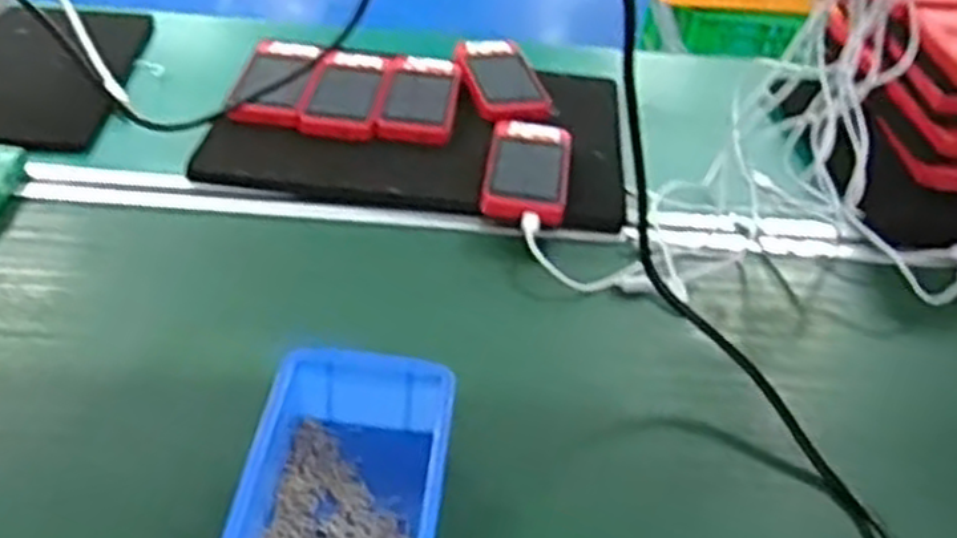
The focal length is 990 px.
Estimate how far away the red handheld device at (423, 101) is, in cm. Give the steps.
Endpoints: (418, 57), (418, 144)
Physical size: about 7.7 cm
Size in the image = 144 - 57 = 87 px
Distance = focal length * physical size / size in the image = 990 * 7.7 / 87 = 87.6 cm
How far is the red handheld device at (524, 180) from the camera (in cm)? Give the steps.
Endpoints: (513, 120), (513, 223)
Physical size: about 8.3 cm
Size in the image = 223 - 120 = 103 px
Distance = focal length * physical size / size in the image = 990 * 8.3 / 103 = 79.8 cm
